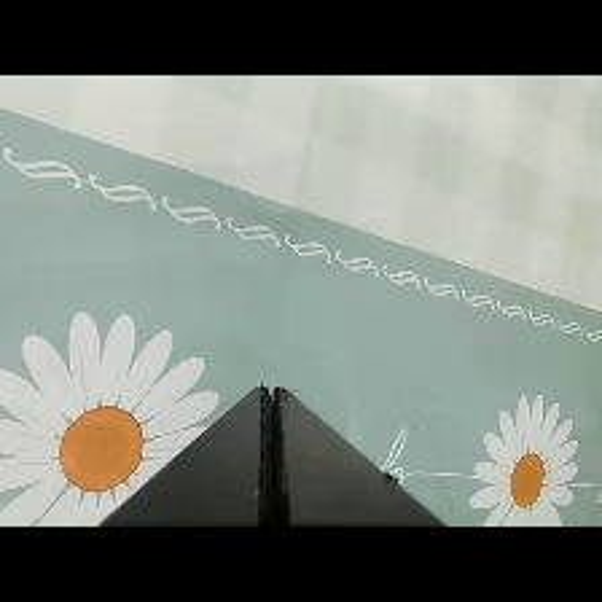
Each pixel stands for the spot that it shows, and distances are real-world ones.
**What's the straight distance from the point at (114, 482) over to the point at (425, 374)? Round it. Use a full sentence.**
From the point at (114, 482) to the point at (425, 374) it is 20 centimetres.

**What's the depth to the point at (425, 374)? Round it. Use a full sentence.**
From the viewpoint of this photo, the point at (425, 374) is 39 centimetres away.

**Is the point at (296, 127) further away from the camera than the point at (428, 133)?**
no

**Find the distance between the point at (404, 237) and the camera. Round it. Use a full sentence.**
The camera is separated from the point at (404, 237) by 38 centimetres.

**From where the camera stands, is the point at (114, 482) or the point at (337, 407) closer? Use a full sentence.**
Looking at the point at (114, 482) and the point at (337, 407), the camera sits closer to the point at (114, 482).

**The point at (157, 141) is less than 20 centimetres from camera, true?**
no

